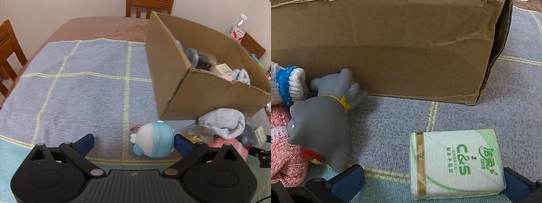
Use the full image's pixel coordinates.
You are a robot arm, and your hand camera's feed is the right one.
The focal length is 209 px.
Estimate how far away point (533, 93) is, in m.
0.196
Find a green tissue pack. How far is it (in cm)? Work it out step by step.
Pixel: (456, 163)
Edges: (454, 130), (458, 197)
Apparent size = sqrt((458 - 454)**2 + (197 - 130)**2) = 67 px
Actual size ~ 4.3 cm
Depth = focal length * actual size / apparent size = 209 * 4.3 / 67 = 13.4 cm
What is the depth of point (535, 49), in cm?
24.1
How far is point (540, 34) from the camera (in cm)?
26.4
